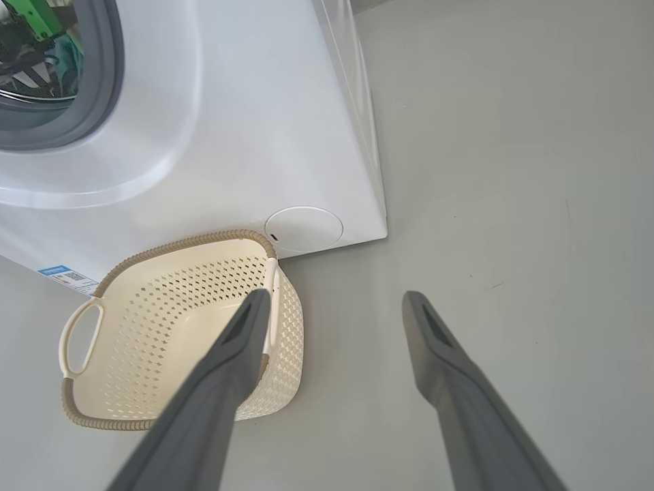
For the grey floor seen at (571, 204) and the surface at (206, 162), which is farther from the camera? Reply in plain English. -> the grey floor seen at (571, 204)
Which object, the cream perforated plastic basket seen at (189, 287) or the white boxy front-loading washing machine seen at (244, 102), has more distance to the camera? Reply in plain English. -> The cream perforated plastic basket, by depth.
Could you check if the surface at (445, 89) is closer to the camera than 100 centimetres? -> yes
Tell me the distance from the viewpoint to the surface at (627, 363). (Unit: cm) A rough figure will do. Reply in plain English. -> Approximately 31 centimetres.
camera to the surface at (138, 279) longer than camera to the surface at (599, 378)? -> yes
